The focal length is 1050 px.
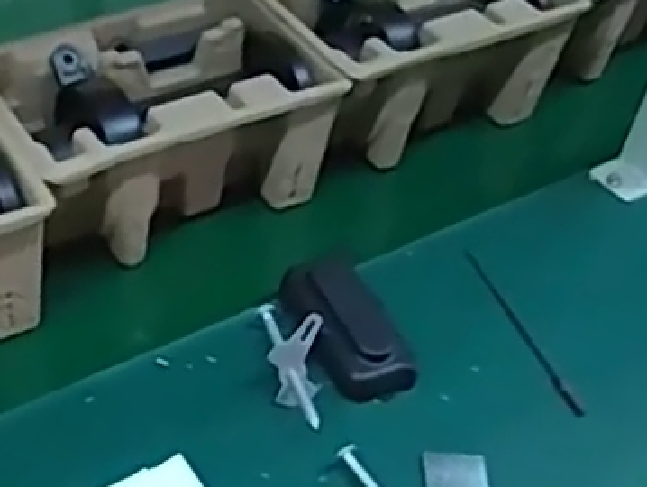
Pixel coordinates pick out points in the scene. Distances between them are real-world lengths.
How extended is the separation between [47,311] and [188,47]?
0.216 meters

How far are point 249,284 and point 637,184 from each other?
1.015 ft

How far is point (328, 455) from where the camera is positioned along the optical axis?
1.968ft

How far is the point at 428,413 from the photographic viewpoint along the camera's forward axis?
640 millimetres

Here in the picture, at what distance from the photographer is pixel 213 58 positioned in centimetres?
75.0

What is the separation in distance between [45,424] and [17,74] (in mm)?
241

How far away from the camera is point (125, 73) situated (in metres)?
0.700

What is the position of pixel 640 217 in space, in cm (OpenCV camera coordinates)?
(23.5, -1.9, 81.4)

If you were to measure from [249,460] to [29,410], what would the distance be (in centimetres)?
13.4

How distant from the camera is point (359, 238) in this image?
31.04 inches

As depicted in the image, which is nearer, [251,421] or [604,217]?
[251,421]

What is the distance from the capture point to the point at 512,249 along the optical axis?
29.91 inches

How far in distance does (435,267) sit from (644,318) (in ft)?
0.484

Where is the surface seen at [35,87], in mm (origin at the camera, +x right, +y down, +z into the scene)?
(-193, -105, 694)

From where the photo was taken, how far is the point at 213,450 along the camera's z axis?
598 millimetres

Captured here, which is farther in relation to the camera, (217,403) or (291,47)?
(291,47)

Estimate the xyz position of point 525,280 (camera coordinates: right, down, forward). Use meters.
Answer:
(0.138, 0.026, 0.744)

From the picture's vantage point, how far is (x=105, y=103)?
0.677m

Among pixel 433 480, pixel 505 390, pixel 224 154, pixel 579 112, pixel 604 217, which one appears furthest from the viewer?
pixel 579 112

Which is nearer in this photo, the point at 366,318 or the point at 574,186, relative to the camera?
the point at 366,318

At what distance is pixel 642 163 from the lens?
82.3 cm

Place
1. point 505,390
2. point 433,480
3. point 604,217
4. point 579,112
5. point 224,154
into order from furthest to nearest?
point 579,112
point 604,217
point 224,154
point 505,390
point 433,480

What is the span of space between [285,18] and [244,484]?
338 mm
